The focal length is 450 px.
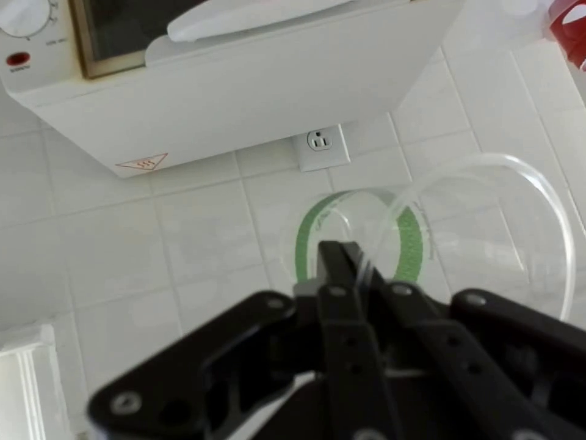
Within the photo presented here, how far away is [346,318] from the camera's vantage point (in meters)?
0.111

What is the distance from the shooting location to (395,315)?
116 mm

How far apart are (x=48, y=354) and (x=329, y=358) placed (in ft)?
1.549

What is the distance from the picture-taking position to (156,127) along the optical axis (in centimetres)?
40.7

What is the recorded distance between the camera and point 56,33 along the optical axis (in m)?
0.309

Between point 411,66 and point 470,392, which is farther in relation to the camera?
point 411,66

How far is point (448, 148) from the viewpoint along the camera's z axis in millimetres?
624

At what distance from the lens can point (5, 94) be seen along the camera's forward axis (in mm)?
526

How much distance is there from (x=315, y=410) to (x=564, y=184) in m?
0.673

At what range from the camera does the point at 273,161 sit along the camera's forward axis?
0.572 metres

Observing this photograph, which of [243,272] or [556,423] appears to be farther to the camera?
[243,272]

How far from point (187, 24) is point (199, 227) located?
0.926ft

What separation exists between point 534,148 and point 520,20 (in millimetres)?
249

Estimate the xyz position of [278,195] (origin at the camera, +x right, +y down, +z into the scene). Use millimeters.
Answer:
(-20, -30, 563)

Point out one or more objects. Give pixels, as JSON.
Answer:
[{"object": "cup", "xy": [411, 244]}]

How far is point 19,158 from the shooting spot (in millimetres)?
512

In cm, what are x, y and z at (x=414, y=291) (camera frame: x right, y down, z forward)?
(3.4, 2.0, 13.0)

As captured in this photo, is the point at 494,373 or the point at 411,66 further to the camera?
the point at 411,66
